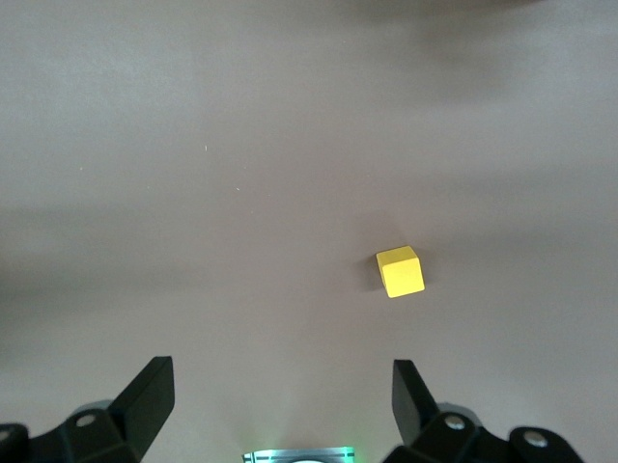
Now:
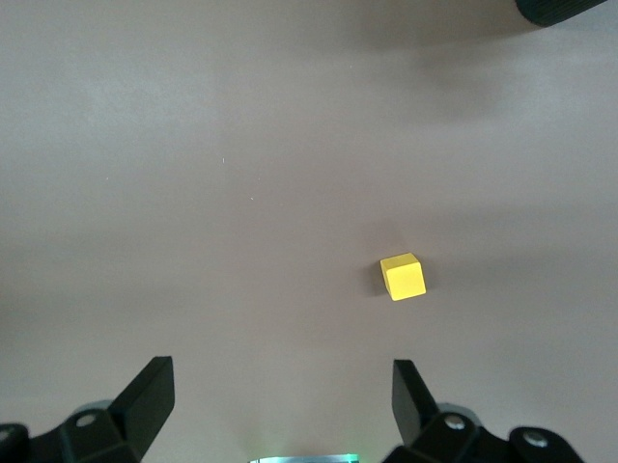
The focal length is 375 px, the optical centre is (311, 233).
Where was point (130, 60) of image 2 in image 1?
[98, 36]
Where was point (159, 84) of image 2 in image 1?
[132, 63]
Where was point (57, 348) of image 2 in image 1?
[40, 345]
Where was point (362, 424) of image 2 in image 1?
[358, 419]
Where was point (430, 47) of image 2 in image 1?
[433, 19]
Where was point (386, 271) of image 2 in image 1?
[383, 267]
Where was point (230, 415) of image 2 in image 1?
[222, 410]
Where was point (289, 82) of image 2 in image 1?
[275, 60]
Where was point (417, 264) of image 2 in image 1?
[415, 260]
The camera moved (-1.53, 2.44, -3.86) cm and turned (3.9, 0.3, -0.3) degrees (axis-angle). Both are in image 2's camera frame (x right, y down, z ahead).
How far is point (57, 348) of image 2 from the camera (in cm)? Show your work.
Same point in image 1: (40, 345)
Lens distortion: small
Without the rotation = (40, 345) rotated by (-3.9, -0.3, 0.3) degrees = (30, 372)
Parallax in x = 30 - 57 = -27 px
Pixels from centre = 30 - 311 = -281 px
Depth = (focal length * move right - pixels from centre * move ahead) / parallax = (375 * (-1.53) - (-281) * (-3.86)) / (-27) = (-573.75 - 1084.66) / (-27) = -1658.41 / (-27) = 61.4 cm
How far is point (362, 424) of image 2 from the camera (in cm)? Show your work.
Same point in image 1: (358, 419)
Lens distortion: small
Without the rotation = (358, 419) rotated by (-3.9, -0.3, 0.3) degrees = (357, 452)
Parallax in y = 452 - 424 = 28 px
Pixels from centre = 452 - 233 = 219 px
Depth = (focal length * move down - pixels from centre * move ahead) / parallax = (375 * 2.44 - 219 * (-3.86)) / 28 = (915 - (-845.34)) / 28 = 1760.34 / 28 = 62.9 cm
